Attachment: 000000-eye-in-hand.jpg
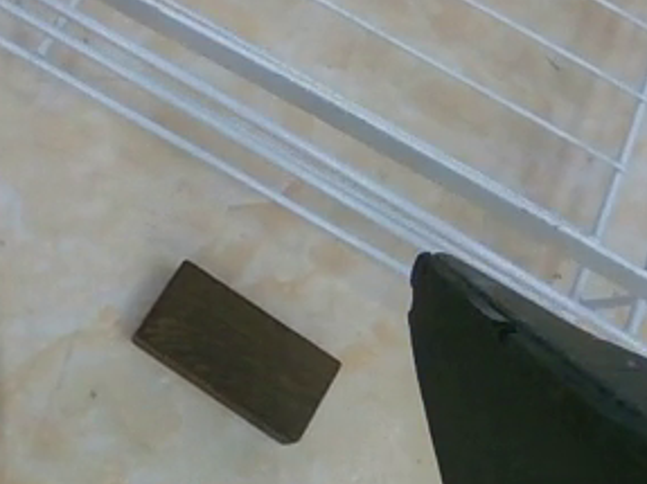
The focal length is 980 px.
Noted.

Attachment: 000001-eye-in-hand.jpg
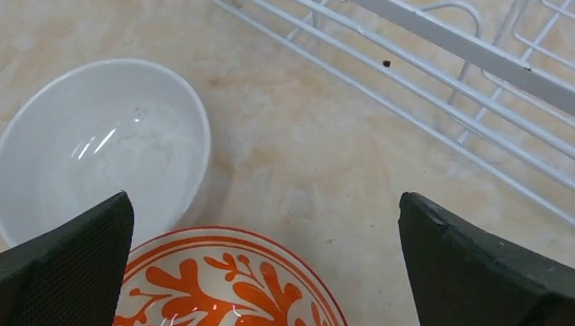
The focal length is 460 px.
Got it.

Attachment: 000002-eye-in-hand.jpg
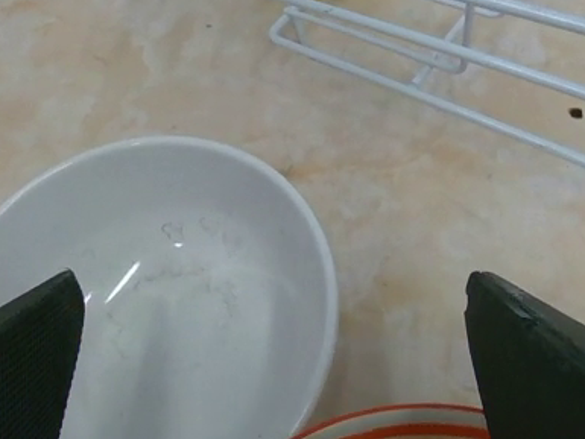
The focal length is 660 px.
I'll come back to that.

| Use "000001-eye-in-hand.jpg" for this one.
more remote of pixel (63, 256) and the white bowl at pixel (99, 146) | The white bowl at pixel (99, 146) |
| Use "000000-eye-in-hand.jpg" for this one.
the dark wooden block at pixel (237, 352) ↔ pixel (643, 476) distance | 9 inches |
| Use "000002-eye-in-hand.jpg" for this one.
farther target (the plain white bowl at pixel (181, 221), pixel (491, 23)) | Pixel (491, 23) |
